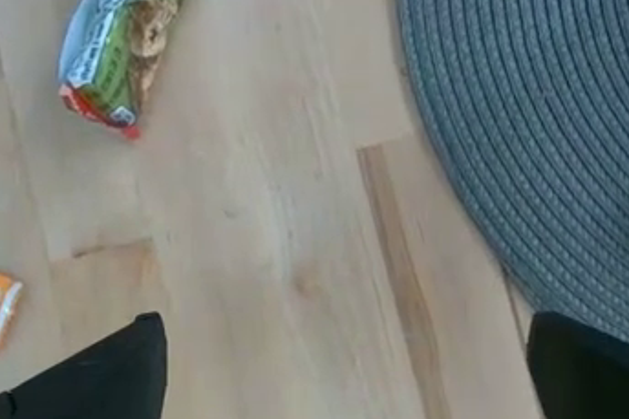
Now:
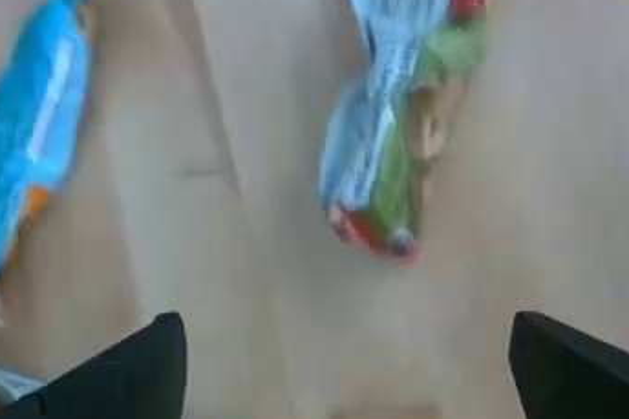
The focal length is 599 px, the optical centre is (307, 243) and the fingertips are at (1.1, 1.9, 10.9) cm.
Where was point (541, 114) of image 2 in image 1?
[233, 31]
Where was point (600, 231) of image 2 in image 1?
[267, 120]
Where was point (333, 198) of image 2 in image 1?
[65, 79]
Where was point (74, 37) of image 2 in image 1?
out of view
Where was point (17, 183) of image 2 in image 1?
out of view
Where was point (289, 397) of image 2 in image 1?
[41, 240]
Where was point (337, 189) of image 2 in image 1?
[69, 73]
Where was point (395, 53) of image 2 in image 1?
out of view
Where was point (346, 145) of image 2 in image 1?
[81, 41]
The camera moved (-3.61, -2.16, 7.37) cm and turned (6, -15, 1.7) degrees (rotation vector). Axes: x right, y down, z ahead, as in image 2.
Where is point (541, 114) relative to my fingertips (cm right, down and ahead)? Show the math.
In image 1: (233, 31)
Lens distortion: small
Without the rotation = (233, 31) rotated by (-6, 15, -1.7) degrees = (386, 99)
Shift in x = 386 − 541 = -155 px
Pixels from centre = 386 − 307 = 79 px
Depth = (focal length × move right − pixels from centre × move ahead) / shift = (599 × (-3.61) − 79 × 7.37) / (-155) = (-2162.39 − 582.23) / (-155) = -2744.62 / (-155) = 17.7 cm
Right of the camera = (x − centre x) × depth / focal length = (541 − 307) × 17.7 / 599 = 6.9 cm
Down from the camera = (y − centre y) × depth / focal length = (114 − 243) × 17.7 / 599 = -3.8 cm
From the fingertips = (right, down, depth) − fingertips = (6.9, -3.8, 17.7) − (1.1, 1.9, 10.9) = (5.8, -5.7, 6.8) cm
Between the fingers? no
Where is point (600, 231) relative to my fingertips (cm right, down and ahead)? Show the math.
In image 1: (267, 120)
Lens distortion: small
Without the rotation = (267, 120) rotated by (-6, 15, -1.7) degrees = (422, 182)
Shift in x = 422 − 600 = -178 px
Pixels from centre = 422 − 307 = 115 px
Depth = (focal length × move right − pixels from centre × move ahead) / shift = (599 × (-3.61) − 115 × 7.37) / (-178) = (-2162.39 − 847.55) / (-178) = -3009.94 / (-178) = 16.9 cm
Right of the camera = (x − centre x) × depth / focal length = (600 − 307) × 16.9 / 599 = 8.3 cm
Down from the camera = (y − centre y) × depth / focal length = (231 − 243) × 16.9 / 599 = -0.3 cm
From the fingertips = (right, down, depth) − fingertips = (8.3, -0.3, 16.9) − (1.1, 1.9, 10.9) = (7.2, -2.2, 6.0) cm
Between the fingers? no
